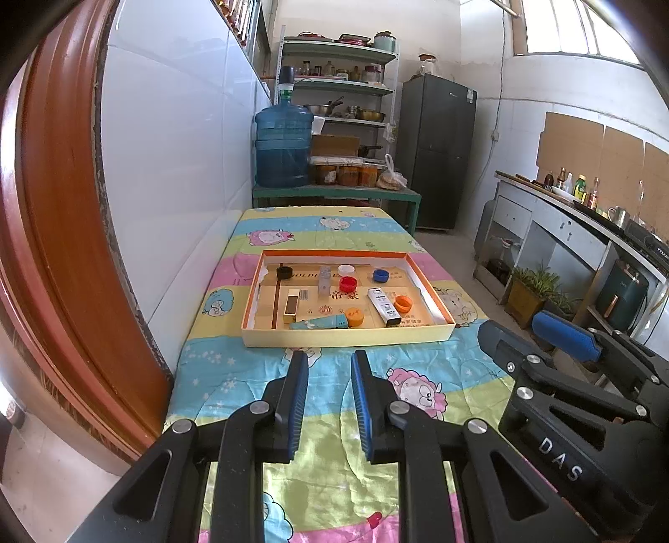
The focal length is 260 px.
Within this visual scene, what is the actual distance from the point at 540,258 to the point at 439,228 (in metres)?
1.196

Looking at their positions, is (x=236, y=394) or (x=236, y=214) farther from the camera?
(x=236, y=214)

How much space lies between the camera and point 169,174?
10.67 inches

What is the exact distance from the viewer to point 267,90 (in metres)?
1.267

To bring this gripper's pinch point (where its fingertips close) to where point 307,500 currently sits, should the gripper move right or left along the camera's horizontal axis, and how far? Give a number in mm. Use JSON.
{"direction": "left", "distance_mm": 21}

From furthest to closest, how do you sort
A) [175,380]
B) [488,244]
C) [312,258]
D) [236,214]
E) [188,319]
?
[488,244] → [236,214] → [312,258] → [188,319] → [175,380]

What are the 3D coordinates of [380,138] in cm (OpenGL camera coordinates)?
(45.4, 140.7, -203.0)

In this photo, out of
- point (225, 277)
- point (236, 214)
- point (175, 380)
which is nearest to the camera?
point (175, 380)

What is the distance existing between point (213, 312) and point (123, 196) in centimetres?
23.7

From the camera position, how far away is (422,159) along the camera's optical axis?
1.858 m

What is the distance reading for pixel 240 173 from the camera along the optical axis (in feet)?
2.478

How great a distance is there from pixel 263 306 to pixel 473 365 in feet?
1.083

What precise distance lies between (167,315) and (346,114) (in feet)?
7.195

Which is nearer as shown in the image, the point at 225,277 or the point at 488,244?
the point at 225,277

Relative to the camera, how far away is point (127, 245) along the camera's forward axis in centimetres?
19.3

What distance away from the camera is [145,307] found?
0.758ft

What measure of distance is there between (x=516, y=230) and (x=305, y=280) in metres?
1.363

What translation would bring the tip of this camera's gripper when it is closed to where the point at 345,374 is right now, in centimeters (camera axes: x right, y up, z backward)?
(1.8, -6.6, -17.1)

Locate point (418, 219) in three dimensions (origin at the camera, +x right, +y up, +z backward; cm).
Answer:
(79.3, 66.0, -218.5)

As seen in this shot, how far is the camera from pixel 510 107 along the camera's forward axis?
1340 millimetres

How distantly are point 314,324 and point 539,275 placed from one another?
143.6 centimetres

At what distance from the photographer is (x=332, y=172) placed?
1.126m

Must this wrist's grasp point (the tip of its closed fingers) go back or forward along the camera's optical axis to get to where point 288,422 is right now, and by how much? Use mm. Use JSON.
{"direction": "back", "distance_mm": 59}

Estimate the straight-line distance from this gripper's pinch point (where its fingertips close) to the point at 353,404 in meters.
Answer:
0.166

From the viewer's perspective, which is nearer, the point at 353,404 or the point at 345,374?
the point at 353,404

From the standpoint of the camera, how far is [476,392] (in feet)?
0.917

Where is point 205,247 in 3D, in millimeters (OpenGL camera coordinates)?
(-239, 84, -443)
